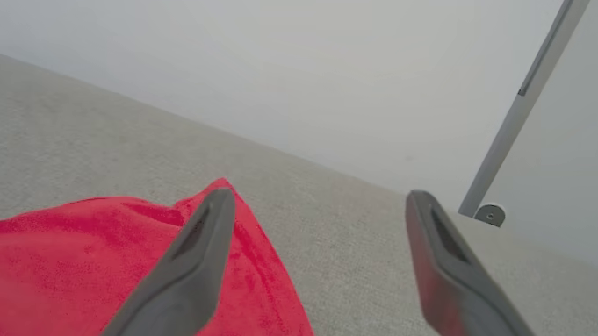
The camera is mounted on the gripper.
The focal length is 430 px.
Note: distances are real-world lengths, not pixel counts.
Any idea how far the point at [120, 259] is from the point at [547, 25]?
50.8 centimeters
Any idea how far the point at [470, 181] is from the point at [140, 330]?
61.8 centimeters
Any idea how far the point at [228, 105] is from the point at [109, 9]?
22.9 centimeters
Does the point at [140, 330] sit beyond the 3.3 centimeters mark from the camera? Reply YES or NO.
YES
